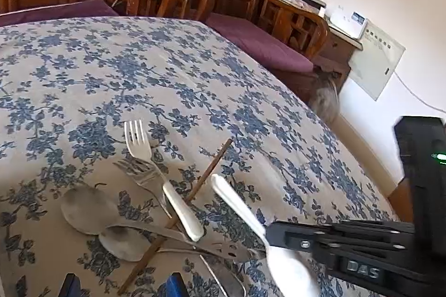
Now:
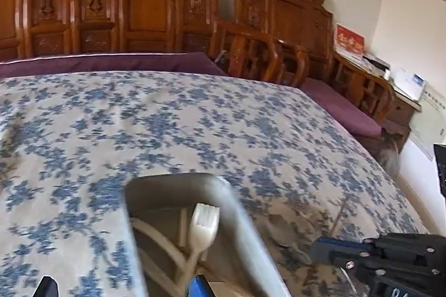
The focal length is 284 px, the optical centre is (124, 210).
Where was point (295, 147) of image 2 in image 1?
[165, 84]
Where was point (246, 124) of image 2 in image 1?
[98, 64]
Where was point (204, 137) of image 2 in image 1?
[27, 91]
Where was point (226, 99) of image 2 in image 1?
[85, 41]
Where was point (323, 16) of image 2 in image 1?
out of view
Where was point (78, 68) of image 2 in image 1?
out of view
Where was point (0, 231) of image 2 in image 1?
out of view
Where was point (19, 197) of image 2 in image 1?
out of view
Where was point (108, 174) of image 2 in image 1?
out of view
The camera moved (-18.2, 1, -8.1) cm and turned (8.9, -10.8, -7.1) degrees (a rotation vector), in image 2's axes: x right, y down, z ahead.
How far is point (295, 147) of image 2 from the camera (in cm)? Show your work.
In image 1: (165, 84)
Lens distortion: too large to triangulate
Depth by eye ≈ 47.7 cm
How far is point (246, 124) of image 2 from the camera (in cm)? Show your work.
In image 1: (98, 64)
Lens distortion: too large to triangulate
Depth by eye ≈ 51.9 cm
